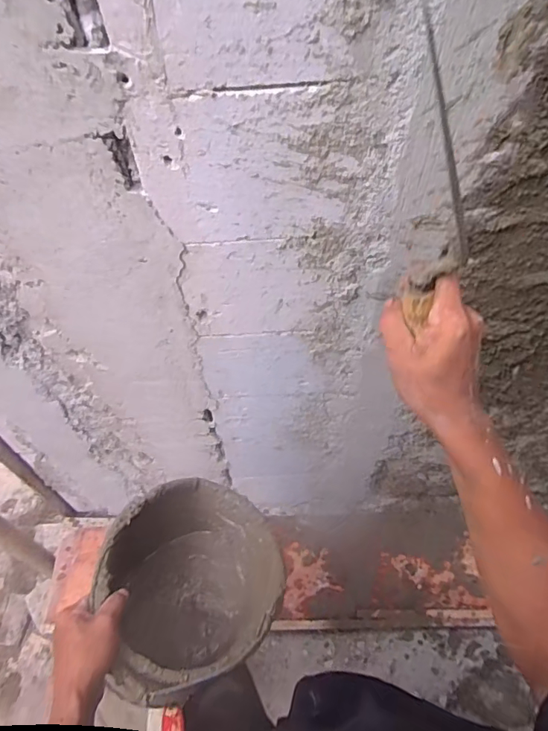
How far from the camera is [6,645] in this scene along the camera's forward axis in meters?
1.475

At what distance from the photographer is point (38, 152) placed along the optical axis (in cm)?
55.0

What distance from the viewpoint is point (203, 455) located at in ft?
3.826

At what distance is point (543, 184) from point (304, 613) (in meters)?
1.158

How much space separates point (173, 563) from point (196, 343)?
0.370m

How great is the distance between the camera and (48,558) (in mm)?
1294

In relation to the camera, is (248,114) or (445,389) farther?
(248,114)

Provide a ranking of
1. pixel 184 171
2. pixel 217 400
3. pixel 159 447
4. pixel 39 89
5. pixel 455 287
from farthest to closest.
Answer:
1. pixel 159 447
2. pixel 217 400
3. pixel 184 171
4. pixel 39 89
5. pixel 455 287

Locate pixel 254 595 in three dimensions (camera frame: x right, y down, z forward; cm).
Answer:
(-2.9, 34.2, 71.4)

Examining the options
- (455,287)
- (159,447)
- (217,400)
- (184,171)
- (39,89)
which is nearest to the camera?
(455,287)

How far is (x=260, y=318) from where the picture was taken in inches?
31.33

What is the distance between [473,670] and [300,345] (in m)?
1.009

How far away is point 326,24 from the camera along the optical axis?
0.470 m

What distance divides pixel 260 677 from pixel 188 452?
652 millimetres

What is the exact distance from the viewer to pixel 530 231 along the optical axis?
673mm

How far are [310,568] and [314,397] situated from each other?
0.600 metres

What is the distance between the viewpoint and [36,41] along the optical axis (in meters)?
0.467

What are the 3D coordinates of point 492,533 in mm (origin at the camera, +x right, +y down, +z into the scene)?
(183, 140, 402)

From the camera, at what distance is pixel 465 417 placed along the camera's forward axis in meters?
0.400

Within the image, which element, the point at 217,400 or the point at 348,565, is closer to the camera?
the point at 217,400

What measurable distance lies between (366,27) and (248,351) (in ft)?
1.690

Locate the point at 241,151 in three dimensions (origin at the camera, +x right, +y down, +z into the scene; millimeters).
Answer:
(-38, -253, 567)
